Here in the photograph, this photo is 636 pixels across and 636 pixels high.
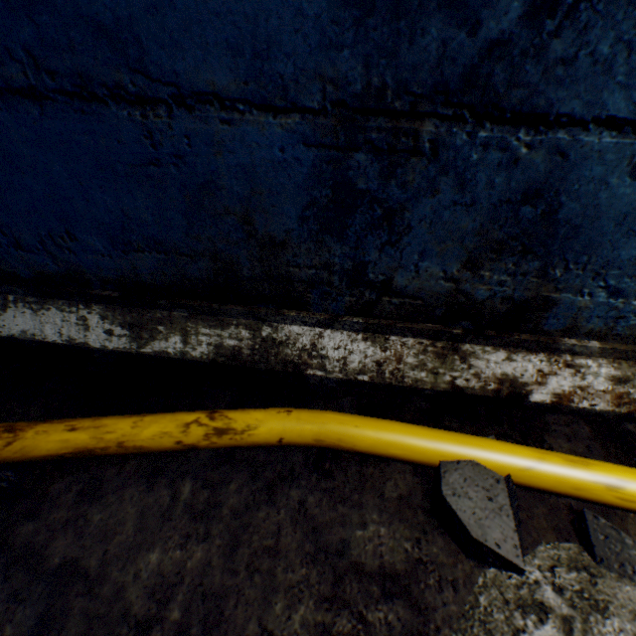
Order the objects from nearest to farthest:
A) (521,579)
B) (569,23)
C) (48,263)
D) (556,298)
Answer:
(569,23) < (521,579) < (556,298) < (48,263)

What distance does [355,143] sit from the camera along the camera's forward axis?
60 cm

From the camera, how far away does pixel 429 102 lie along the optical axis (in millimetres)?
545

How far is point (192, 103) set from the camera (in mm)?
597

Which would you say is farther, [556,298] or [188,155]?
[556,298]

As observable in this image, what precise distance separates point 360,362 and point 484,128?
56cm

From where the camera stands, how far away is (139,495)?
629mm

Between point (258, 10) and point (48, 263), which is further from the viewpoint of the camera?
point (48, 263)

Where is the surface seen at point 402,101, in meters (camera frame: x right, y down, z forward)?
(0.15, -0.37, 0.55)

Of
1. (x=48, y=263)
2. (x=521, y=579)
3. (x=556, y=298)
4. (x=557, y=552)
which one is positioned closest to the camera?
(x=521, y=579)

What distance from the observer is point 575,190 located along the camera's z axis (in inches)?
23.3

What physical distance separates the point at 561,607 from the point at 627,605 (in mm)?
93

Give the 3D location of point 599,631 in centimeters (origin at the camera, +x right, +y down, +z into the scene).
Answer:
(40, 44, 45)

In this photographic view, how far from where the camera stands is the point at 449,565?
0.55m

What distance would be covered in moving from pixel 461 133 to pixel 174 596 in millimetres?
914

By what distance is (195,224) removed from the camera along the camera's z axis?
2.43 feet

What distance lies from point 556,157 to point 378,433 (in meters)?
0.62

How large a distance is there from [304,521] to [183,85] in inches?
33.0

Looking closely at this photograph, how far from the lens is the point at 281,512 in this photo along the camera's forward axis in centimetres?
61

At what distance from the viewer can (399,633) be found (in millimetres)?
481

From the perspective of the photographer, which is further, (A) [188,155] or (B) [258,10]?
(A) [188,155]

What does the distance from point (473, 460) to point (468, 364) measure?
25 cm

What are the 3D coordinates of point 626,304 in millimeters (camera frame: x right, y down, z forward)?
(688, -30, 709)
